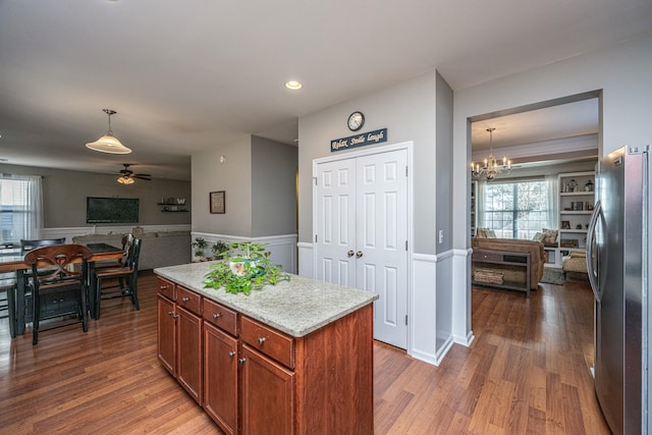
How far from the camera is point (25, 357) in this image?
2.57 meters

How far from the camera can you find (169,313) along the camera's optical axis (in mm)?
2125

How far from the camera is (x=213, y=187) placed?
5398mm

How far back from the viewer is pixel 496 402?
6.45 ft

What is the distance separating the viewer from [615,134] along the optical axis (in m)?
2.11

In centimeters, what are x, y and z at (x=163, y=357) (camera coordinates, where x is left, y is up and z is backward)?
(137, -117, -229)

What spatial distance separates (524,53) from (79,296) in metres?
5.22

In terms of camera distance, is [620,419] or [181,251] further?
[181,251]

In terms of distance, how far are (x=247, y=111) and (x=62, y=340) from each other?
3310 millimetres

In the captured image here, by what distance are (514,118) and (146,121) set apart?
17.2ft

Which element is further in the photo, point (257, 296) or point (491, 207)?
point (491, 207)

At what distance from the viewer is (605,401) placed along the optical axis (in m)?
1.75

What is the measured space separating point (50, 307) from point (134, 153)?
380cm

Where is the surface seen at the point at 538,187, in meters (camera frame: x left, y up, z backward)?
(-5.72, 0.80, -7.33)

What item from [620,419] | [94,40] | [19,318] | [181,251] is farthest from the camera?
[181,251]

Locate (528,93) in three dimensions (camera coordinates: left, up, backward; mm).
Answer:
(-1899, 1167, -2555)

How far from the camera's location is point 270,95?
3.08 metres

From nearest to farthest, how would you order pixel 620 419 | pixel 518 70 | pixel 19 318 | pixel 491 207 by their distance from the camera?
pixel 620 419 < pixel 518 70 < pixel 19 318 < pixel 491 207

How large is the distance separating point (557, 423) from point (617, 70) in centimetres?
265

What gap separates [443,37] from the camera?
6.80ft

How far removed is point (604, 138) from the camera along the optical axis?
7.02ft

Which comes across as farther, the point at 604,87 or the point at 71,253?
the point at 71,253

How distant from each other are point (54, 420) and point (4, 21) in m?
2.69
